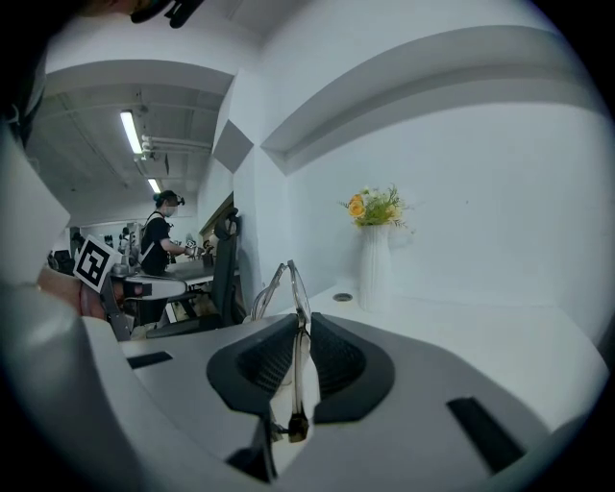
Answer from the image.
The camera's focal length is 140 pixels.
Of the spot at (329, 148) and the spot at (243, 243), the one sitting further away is the spot at (243, 243).
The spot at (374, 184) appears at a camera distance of 45 cm.
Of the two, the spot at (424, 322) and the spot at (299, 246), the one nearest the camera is the spot at (424, 322).
